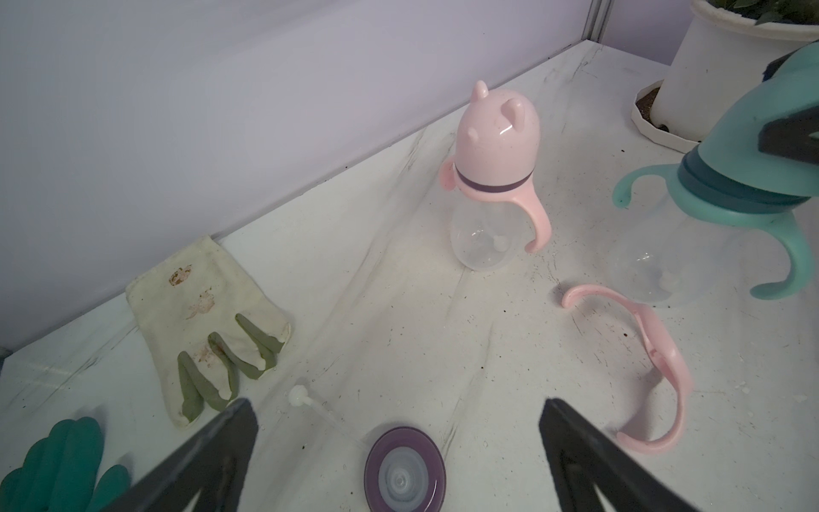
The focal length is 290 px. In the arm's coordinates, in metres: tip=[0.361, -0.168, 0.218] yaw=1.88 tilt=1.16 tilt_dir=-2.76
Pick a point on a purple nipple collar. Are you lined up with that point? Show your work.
Purple nipple collar: at (404, 469)
Going straight down, the gripper lands at: (440, 466)
Offset right in the image ≈ -0.027 m
Offset up in the image ≈ -0.003 m
Image right, in the arm's axes = (cos(yaw), sin(yaw)) = (cos(1.88), sin(1.88)) = (-0.304, 0.953)
Image up, in the arm's axes = (-sin(yaw), cos(yaw)) = (-0.953, -0.304)
Move = offset right · image right + offset up · image up = -0.027 · (-0.304, 0.953) + (-0.003) · (-0.953, -0.304) = (0.011, -0.025) m
Goal = tip + move = (0.361, -0.168) + (0.011, -0.025) = (0.372, -0.193) m
Length of the move = √(0.011² + (-0.025)²) = 0.027 m
Lined up (within 0.02 m)? 0.027 ≥ 0.02, so no
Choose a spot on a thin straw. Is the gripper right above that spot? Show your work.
Thin straw: at (305, 399)
Going straight down, the gripper lands at: (440, 466)
Offset right in the image ≈ -0.129 m
Offset up in the image ≈ 0.053 m
Image right, in the arm's axes = (cos(yaw), sin(yaw)) = (cos(1.88), sin(1.88)) = (-0.304, 0.953)
Image up, in the arm's axes = (-sin(yaw), cos(yaw)) = (-0.953, -0.304)
Move = offset right · image right + offset up · image up = -0.129 · (-0.304, 0.953) + 0.053 · (-0.953, -0.304) = (-0.011, -0.139) m
Goal = tip + move = (0.361, -0.168) + (-0.011, -0.139) = (0.350, -0.307) m
Length of the move = √((-0.011)² + (-0.139)²) = 0.139 m
Lined up (within 0.02 m)? 0.139 ≥ 0.02, so no
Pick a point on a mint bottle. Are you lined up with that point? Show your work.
Mint bottle: at (730, 186)
Going straight down, the gripper lands at: (440, 466)
Offset right in the image ≈ 0.207 m
Offset up in the image ≈ 0.127 m
Image right, in the arm's axes = (cos(yaw), sin(yaw)) = (cos(1.88), sin(1.88)) = (-0.304, 0.953)
Image up, in the arm's axes = (-sin(yaw), cos(yaw)) = (-0.953, -0.304)
Move = offset right · image right + offset up · image up = 0.207 · (-0.304, 0.953) + 0.127 · (-0.953, -0.304) = (-0.184, 0.159) m
Goal = tip + move = (0.361, -0.168) + (-0.184, 0.159) = (0.177, -0.009) m
Length of the move = √((-0.184)² + 0.159²) = 0.243 m
Lined up (within 0.02 m)? 0.243 ≥ 0.02, so no
